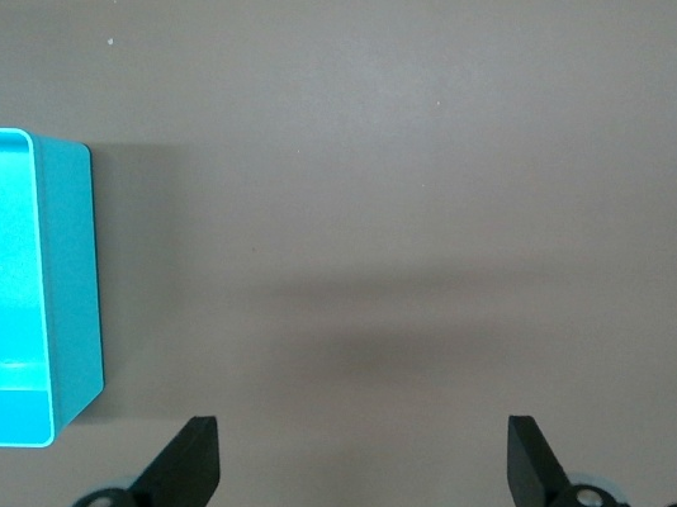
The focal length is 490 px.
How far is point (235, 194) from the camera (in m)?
0.563
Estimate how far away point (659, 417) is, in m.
0.602
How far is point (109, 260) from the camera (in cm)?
57.6
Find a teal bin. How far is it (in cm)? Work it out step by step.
Position in the image: (52, 369)
Endpoints: (45, 137), (45, 445)
Apparent size = 445 - 137 = 308 px
Actual size ~ 31.0 cm
Depth = focal length * actual size / apparent size = 490 * 31.0 / 308 = 49.3 cm
